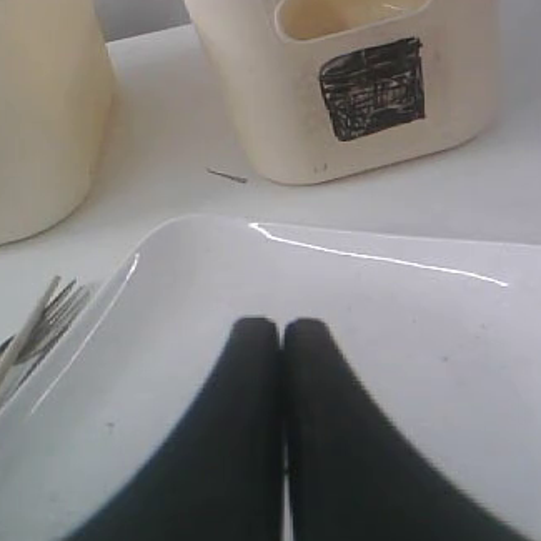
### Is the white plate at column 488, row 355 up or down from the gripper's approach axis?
Move down.

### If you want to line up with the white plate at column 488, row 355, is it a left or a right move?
right

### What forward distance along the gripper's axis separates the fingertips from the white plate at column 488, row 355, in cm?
15.1 cm more.

